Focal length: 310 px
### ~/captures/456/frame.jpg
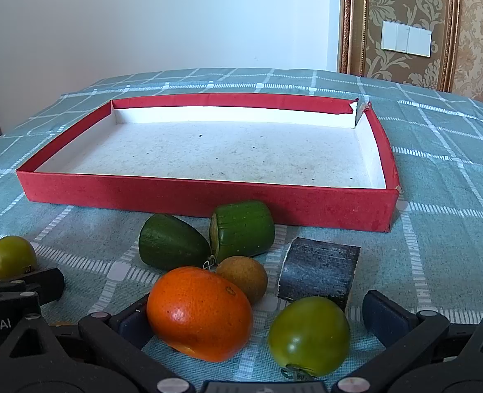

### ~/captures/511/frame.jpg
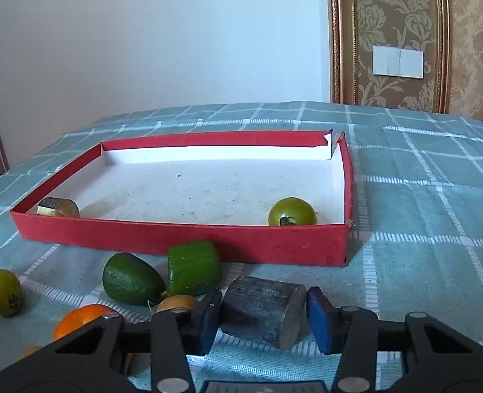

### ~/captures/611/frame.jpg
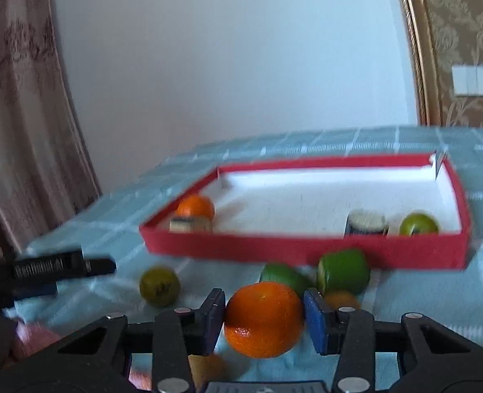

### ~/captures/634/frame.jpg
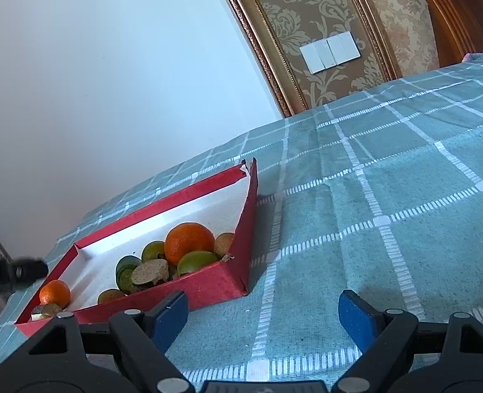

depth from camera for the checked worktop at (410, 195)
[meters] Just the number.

0.221

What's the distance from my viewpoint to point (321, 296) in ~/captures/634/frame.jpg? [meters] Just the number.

0.176

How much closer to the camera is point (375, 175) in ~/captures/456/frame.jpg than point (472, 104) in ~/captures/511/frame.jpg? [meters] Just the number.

0.617

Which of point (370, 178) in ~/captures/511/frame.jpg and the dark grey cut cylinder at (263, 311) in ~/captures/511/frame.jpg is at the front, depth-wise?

dark grey cut cylinder at (263, 311) in ~/captures/511/frame.jpg

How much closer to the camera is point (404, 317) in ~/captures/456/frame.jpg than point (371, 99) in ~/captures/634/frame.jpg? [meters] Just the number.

0.424

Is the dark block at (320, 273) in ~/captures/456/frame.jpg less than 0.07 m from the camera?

no

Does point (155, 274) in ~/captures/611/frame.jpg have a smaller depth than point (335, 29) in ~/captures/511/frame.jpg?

yes

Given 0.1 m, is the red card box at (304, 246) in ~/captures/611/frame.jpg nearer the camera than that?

no

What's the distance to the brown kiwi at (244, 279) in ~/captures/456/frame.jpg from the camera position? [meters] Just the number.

0.142

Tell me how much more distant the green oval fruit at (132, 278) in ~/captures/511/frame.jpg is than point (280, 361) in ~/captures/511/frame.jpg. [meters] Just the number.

0.036

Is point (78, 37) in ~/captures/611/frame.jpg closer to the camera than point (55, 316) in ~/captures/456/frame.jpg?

no

